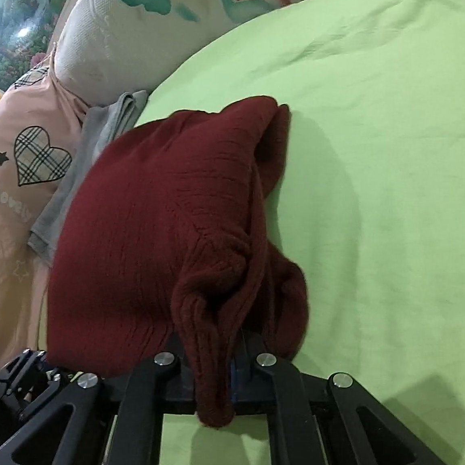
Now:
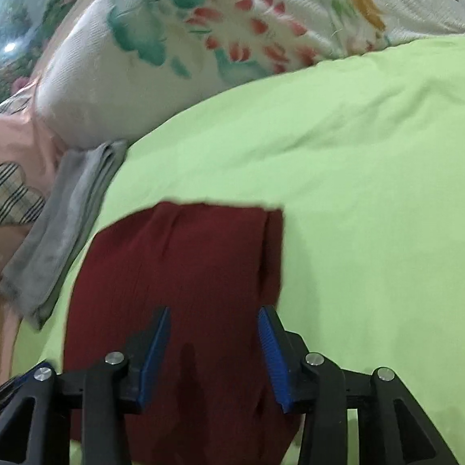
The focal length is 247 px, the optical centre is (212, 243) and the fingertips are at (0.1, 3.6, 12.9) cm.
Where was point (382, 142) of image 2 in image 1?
[385, 45]
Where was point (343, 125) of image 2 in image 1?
[345, 34]
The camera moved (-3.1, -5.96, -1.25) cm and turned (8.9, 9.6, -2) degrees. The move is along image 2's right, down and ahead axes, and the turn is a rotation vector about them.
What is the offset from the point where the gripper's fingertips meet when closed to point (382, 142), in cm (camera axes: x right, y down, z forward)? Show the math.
Same point in image 1: (385, 45)
Lens distortion: too large to triangulate
Depth: about 20.4 cm
Right of the camera: about 18.5 cm
Down from the camera: about -10.9 cm
From the fingertips = (right, down, depth) - fingertips = (18.5, -10.9, 20.4) - (0.1, 3.6, 12.9) = (18.4, -14.5, 7.5) cm
Between the fingers? no
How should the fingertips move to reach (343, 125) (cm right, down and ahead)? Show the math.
Same point in image 1: (345, 34)
Lens distortion: too large to triangulate
Depth: about 24.0 cm
Right of the camera: about 15.7 cm
Down from the camera: about -14.0 cm
From the fingertips = (right, down, depth) - fingertips = (15.7, -14.0, 24.0) - (0.1, 3.6, 12.9) = (15.6, -17.6, 11.1) cm
Between the fingers? no
